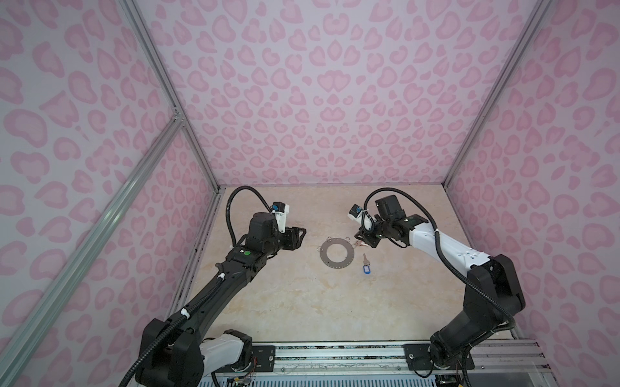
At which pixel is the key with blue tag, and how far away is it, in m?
(366, 270), 0.929 m
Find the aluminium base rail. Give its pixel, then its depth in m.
(358, 365), 0.737 m
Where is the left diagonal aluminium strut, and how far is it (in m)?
(175, 123), 0.901 m
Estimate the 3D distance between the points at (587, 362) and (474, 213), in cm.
57.2
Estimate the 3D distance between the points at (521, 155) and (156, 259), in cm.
129.9
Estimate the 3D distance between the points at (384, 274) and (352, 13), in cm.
88.6
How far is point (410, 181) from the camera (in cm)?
125.0
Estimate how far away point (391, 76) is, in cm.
87.0
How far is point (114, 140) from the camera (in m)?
0.67
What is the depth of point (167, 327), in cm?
42.2
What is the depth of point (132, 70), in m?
0.72
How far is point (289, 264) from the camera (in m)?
0.97
